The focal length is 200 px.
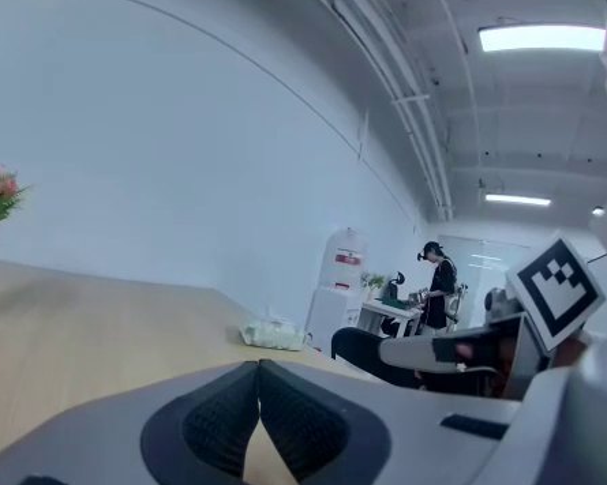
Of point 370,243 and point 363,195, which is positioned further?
point 370,243

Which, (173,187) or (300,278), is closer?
(173,187)

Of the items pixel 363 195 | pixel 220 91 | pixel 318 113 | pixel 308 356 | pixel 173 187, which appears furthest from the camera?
pixel 363 195

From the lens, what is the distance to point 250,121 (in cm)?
108.2

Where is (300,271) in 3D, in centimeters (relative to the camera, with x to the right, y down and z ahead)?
(-1.7, 21.2, 149.1)

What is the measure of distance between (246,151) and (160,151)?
1.532 ft

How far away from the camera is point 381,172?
2.500 metres

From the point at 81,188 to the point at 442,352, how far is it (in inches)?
41.45

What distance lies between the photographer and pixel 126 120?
606 millimetres

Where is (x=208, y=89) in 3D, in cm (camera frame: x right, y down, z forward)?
(-44.8, -81.4, 87.1)

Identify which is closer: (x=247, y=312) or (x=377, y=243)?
(x=247, y=312)

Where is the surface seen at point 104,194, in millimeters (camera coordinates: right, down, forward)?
(-761, -219, 572)

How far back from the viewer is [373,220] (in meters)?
2.373

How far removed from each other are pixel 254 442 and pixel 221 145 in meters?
1.146

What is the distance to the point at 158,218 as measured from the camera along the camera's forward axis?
75.2cm

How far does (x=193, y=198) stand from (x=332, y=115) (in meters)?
1.430

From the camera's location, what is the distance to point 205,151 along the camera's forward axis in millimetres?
898

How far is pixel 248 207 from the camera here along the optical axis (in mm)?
1117

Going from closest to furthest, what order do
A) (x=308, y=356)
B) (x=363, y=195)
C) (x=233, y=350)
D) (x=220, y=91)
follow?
1. (x=233, y=350)
2. (x=308, y=356)
3. (x=220, y=91)
4. (x=363, y=195)

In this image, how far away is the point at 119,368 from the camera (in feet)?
0.650

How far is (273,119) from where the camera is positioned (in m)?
1.208

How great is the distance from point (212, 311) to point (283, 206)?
2.803 ft

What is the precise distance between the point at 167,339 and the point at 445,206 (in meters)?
5.037
